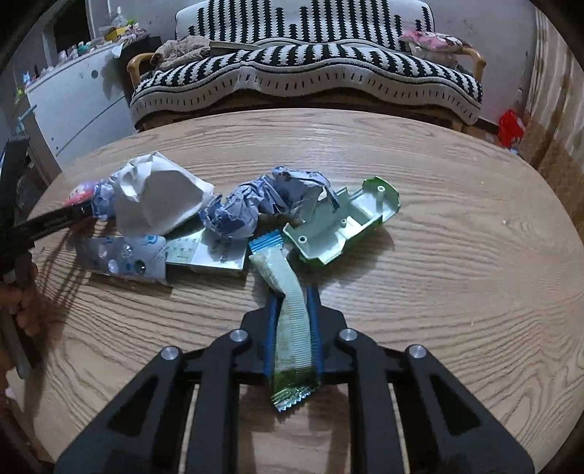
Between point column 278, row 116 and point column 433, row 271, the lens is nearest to point column 433, row 271.
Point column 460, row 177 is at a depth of 0.19 m.
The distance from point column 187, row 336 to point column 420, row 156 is 0.28 m.
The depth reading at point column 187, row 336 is 0.12 m.
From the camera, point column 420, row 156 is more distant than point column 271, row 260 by 0.09 m.
